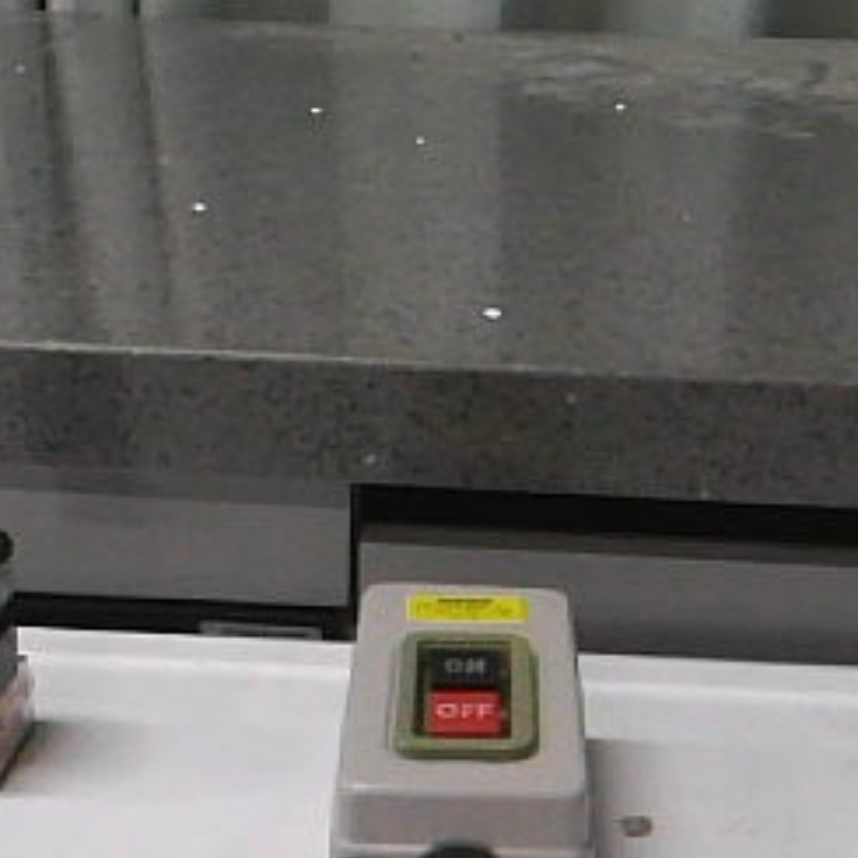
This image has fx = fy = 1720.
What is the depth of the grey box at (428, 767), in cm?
38.9
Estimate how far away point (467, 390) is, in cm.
49.9
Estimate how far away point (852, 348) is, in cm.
51.9
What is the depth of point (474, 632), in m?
0.441
